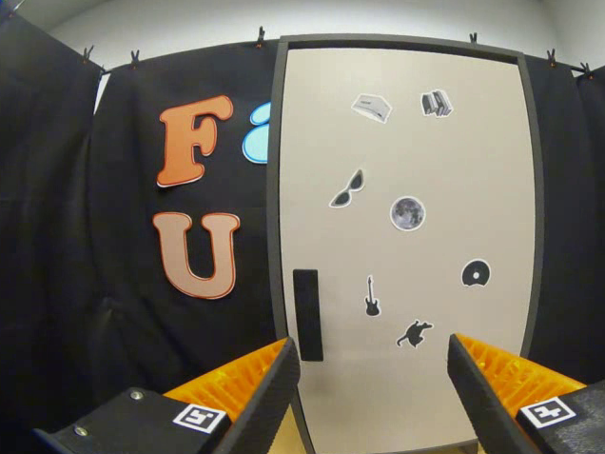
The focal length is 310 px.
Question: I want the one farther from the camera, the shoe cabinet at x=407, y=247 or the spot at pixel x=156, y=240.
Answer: Probably the spot at pixel x=156, y=240.

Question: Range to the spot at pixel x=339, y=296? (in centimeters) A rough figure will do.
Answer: About 35 cm.

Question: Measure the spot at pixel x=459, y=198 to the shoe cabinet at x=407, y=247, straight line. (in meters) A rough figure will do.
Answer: Around 0.09 m, point to point.

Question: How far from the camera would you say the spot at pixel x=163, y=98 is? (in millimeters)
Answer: About 978 mm.

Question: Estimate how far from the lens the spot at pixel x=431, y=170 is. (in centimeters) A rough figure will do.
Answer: About 33 cm from the camera.

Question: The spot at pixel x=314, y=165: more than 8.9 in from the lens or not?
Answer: yes

